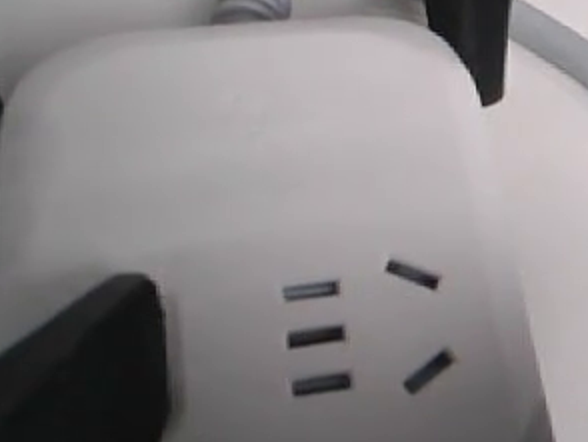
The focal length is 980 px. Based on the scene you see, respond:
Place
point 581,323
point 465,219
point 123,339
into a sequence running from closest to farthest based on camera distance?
point 123,339
point 465,219
point 581,323

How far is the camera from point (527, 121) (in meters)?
0.165

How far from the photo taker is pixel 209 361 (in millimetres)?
125

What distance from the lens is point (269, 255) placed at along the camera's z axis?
129mm

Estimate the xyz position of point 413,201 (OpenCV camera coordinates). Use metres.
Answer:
(0.016, -0.003, 0.131)

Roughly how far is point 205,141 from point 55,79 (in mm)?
23

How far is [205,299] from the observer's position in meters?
0.127

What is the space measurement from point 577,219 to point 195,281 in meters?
0.068

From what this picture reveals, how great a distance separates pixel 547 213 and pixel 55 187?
7.8 cm

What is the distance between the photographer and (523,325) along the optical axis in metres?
0.126

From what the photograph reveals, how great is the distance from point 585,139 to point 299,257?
63mm

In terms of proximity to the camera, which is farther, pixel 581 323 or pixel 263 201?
pixel 581 323

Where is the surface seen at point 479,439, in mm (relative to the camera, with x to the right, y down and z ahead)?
(23, 26, 122)

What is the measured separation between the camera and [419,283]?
128 millimetres

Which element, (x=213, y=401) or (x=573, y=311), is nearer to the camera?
(x=213, y=401)

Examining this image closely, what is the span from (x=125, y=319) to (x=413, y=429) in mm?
38

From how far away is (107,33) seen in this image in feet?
0.558

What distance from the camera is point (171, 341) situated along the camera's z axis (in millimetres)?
125

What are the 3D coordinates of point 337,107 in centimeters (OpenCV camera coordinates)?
(0.6, -1.6, 13.6)

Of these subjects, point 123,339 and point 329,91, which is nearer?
point 123,339

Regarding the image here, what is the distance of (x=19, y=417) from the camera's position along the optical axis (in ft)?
0.288

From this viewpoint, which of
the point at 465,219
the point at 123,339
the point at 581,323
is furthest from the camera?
the point at 581,323

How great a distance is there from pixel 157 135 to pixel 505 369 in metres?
0.055
